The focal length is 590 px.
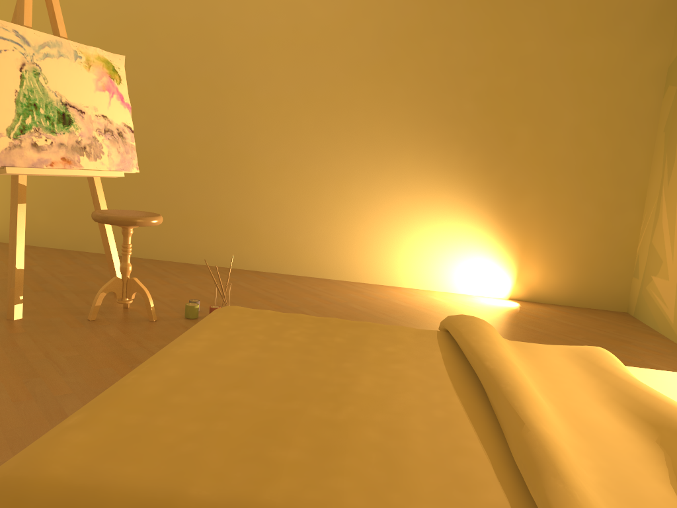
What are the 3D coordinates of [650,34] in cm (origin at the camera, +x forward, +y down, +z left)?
(418, -156, -222)

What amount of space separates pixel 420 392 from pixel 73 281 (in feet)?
10.4

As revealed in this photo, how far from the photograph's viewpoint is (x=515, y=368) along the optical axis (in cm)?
129

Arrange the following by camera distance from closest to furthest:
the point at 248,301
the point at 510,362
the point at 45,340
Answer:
the point at 510,362 → the point at 45,340 → the point at 248,301

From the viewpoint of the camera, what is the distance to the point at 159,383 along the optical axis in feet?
3.84

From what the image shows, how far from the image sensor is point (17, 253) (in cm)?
291

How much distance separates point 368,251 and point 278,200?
32.2 inches

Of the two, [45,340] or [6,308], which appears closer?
[45,340]

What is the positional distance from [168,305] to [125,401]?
243 cm

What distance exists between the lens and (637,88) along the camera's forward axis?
13.9 ft

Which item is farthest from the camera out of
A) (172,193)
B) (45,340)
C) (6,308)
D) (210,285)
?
(172,193)

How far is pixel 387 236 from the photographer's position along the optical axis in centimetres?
458

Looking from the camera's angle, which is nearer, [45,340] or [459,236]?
[45,340]

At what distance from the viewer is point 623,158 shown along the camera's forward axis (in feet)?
14.2

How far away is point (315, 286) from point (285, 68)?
5.52 ft

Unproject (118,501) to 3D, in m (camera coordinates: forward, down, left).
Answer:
(0.79, 0.33, 0.30)

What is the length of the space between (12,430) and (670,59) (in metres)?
4.54

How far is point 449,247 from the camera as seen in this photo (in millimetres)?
4540

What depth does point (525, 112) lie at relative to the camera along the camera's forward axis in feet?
14.3

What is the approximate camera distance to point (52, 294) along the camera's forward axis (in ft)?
11.2

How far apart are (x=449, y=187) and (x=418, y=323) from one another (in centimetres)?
136

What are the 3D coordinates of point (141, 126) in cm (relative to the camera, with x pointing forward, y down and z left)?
(468, -102, 157)

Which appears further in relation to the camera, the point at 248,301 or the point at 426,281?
the point at 426,281
